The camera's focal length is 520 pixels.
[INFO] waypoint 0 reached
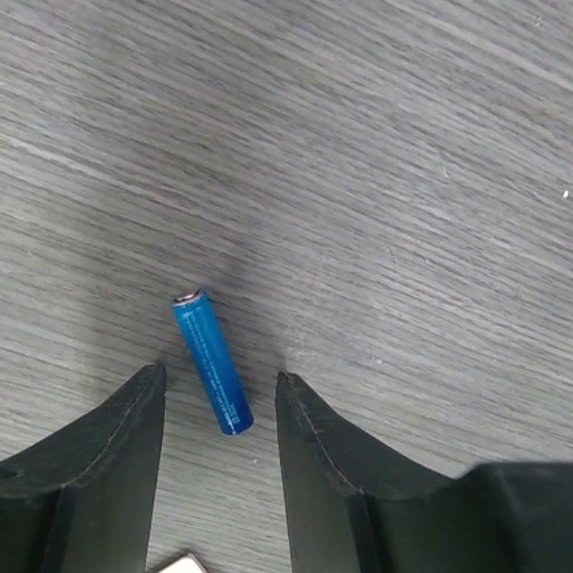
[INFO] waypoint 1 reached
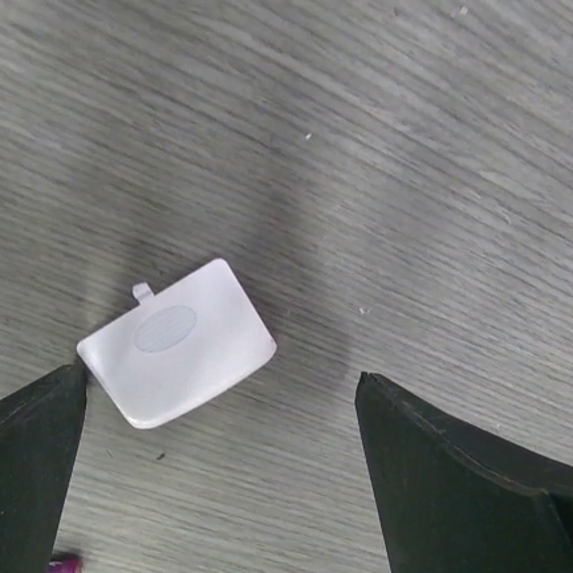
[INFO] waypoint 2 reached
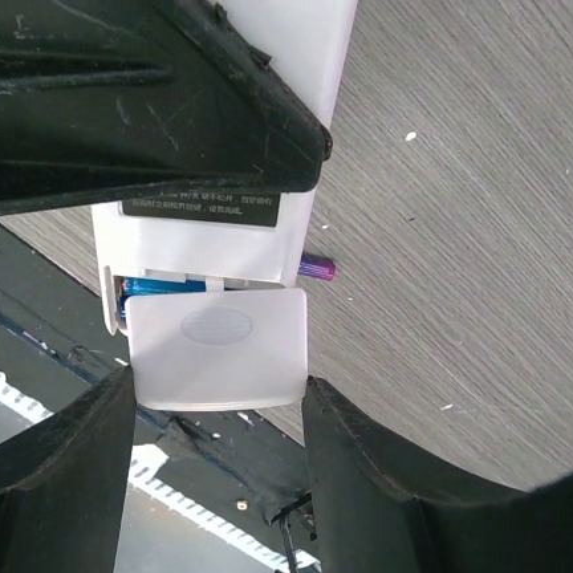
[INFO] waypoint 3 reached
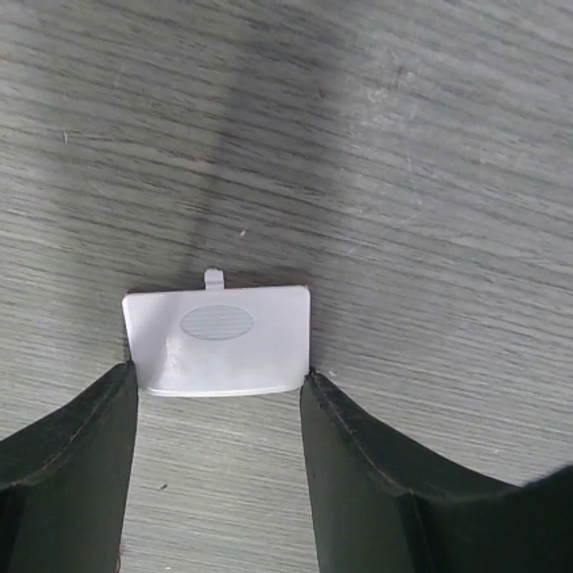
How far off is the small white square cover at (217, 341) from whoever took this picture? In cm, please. approx. 14.1 centimetres
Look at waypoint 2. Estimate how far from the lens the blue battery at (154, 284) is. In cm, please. approx. 13.9 centimetres
